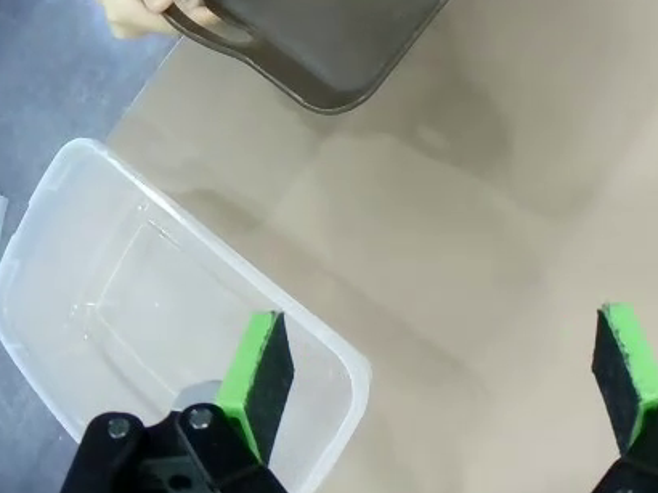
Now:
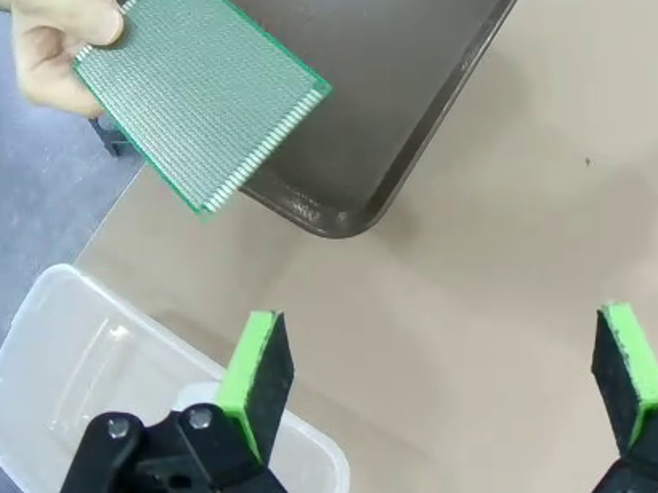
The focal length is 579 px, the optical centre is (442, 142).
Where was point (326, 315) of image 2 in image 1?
[368, 202]
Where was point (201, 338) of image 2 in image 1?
[232, 220]
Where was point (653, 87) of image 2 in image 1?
out of view
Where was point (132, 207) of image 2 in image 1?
[170, 77]
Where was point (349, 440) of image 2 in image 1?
[380, 345]
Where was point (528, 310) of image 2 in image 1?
[598, 215]
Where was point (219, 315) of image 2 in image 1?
[252, 196]
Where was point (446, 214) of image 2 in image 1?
[514, 95]
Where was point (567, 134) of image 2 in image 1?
out of view
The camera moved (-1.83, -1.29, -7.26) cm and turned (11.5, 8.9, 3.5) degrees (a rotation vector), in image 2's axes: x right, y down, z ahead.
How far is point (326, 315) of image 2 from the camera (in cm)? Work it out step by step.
Match in image 1: (368, 202)
Lens distortion: too large to triangulate
Depth by eye ~ 50.9 cm
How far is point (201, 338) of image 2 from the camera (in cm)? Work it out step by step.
Match in image 1: (232, 220)
Lens distortion: too large to triangulate
Depth by eye ~ 49.6 cm
